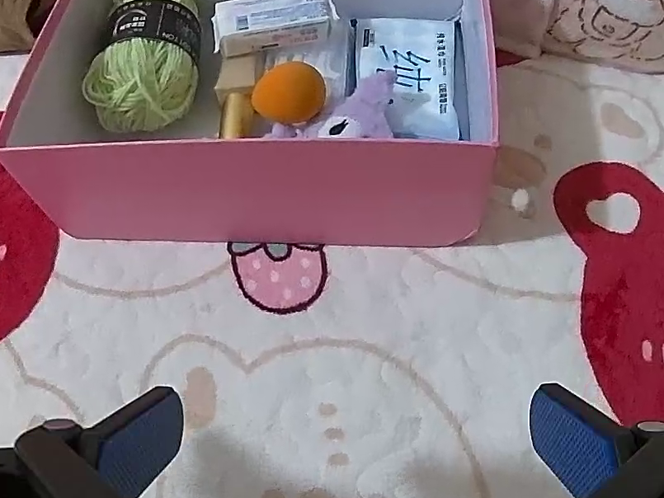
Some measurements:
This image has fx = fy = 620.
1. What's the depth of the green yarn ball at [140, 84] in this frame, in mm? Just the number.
380
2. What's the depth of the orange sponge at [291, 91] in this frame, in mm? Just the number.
372
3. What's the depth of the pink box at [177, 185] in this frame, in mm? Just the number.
332
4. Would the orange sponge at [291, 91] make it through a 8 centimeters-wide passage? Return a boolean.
true
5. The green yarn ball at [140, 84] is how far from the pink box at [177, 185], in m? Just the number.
0.098
